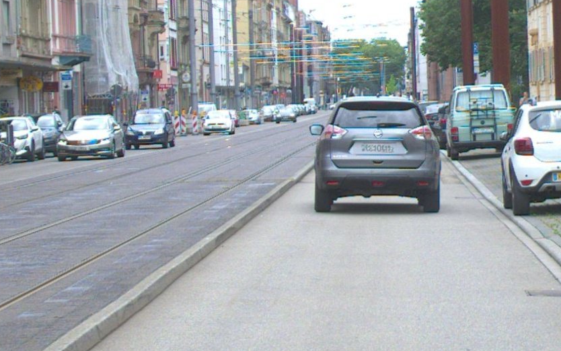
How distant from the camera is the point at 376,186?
106 feet

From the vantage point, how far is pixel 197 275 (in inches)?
790

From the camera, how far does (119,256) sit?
22365mm

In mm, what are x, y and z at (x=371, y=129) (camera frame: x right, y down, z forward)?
(1281, -638, 32314)

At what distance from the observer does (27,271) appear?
20.5 m

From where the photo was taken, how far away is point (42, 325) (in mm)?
15051

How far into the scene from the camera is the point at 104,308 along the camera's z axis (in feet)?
53.2

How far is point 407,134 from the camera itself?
32.2 meters

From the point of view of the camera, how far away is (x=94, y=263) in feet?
69.8

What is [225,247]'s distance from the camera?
23.4 meters
